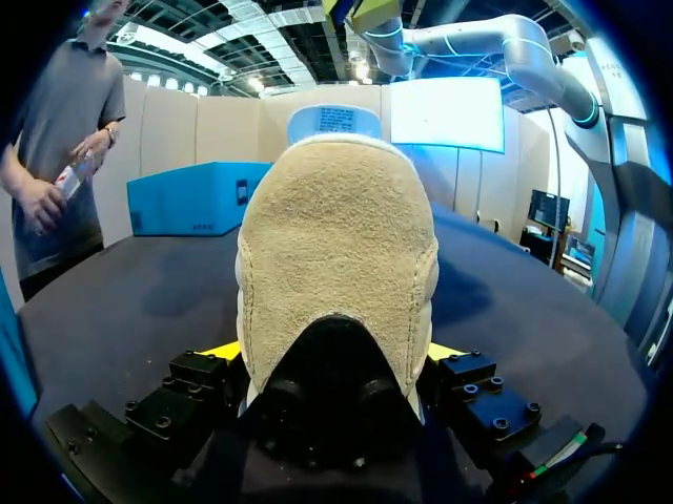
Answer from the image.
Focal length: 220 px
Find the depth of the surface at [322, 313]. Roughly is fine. Maybe 0.07 meters.
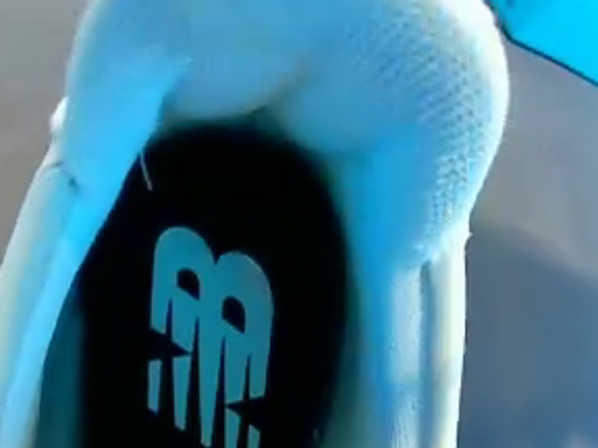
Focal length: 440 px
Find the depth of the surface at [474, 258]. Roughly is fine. Maybe 0.18 meters.
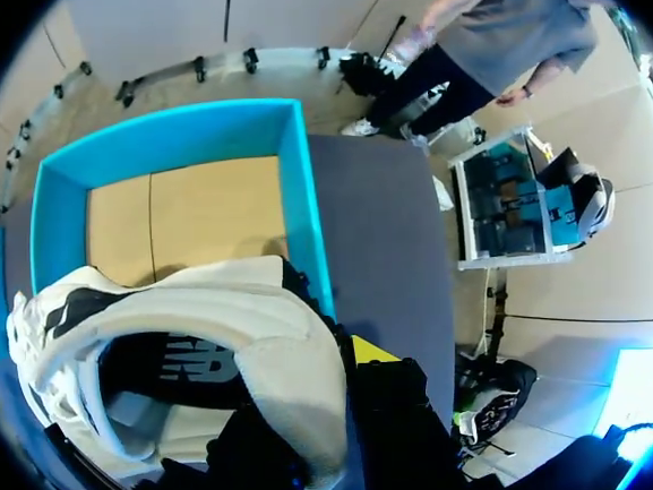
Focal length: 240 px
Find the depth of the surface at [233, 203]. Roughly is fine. Maybe 0.33 meters.
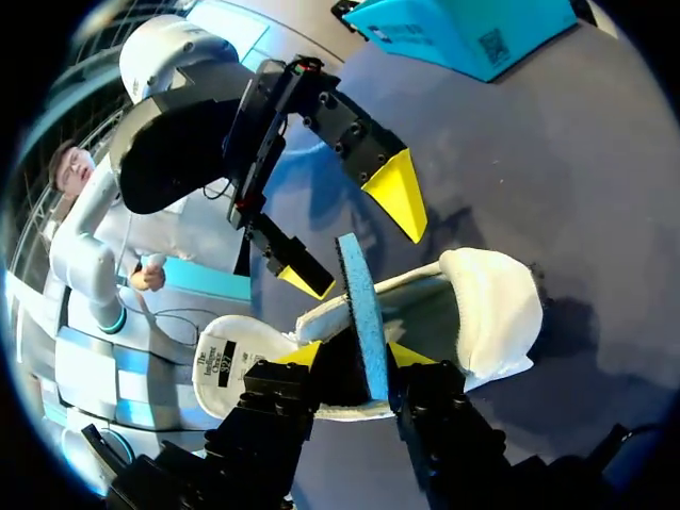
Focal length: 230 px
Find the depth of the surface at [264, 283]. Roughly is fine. Maybe 0.49 meters.
